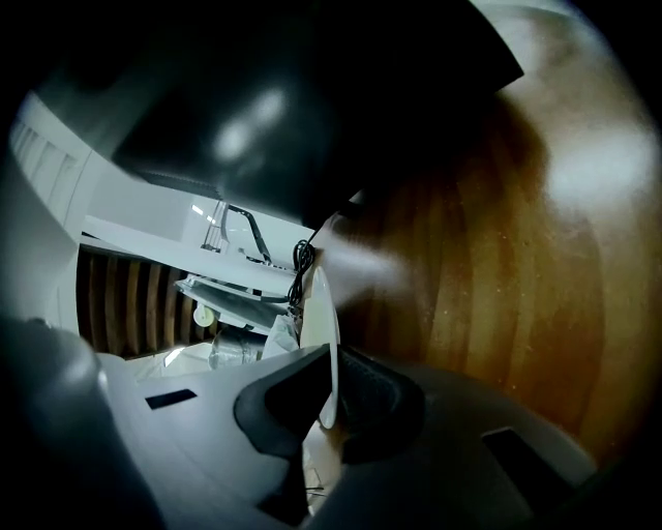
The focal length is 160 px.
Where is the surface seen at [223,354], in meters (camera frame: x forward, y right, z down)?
(2.175, -1.886, 1.473)

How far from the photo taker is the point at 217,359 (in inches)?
82.63

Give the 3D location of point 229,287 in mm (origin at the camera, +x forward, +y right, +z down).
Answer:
(1201, -899, 152)

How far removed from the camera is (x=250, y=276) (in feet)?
4.072

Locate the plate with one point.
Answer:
(322,311)

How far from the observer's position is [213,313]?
1.092 meters

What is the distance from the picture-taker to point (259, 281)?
1.270 m

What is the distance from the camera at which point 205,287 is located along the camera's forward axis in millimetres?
1094

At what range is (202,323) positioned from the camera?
1.014 metres

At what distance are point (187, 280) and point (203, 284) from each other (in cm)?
14.3

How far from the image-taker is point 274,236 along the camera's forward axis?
1619 millimetres

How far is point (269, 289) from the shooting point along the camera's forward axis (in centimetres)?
131.4
